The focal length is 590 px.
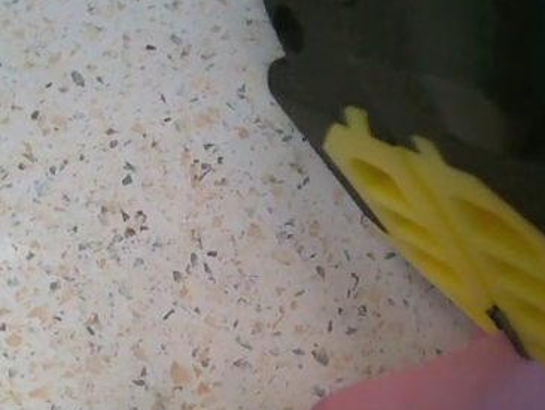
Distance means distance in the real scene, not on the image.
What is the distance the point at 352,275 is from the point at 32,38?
100mm

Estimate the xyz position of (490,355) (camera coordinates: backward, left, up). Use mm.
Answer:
(-128, -50, -34)

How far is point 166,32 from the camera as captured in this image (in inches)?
6.25

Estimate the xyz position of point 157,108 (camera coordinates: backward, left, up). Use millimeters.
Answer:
(-151, 29, 24)

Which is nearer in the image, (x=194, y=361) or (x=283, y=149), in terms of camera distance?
(x=194, y=361)

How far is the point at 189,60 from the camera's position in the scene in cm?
15.7

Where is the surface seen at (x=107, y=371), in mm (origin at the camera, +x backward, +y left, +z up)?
(-127, 37, -37)

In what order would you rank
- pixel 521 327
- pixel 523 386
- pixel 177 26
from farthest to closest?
pixel 177 26, pixel 523 386, pixel 521 327

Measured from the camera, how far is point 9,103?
0.145 meters

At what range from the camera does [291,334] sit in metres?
0.136

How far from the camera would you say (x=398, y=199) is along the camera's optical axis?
8.3 cm

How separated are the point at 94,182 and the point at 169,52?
4.0 cm

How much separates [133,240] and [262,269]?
0.103 feet

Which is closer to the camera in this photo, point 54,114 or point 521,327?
point 521,327

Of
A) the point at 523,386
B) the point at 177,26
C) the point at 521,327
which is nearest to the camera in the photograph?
the point at 521,327

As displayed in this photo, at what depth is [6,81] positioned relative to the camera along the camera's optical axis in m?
0.147

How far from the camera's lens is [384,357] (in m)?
0.138

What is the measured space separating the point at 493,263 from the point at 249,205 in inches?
3.17

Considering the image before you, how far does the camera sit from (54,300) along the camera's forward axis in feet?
0.430

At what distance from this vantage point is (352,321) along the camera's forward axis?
0.140 meters

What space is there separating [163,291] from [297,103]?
2.73 inches

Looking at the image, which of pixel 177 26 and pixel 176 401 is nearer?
pixel 176 401

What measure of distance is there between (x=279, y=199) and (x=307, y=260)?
1.7cm
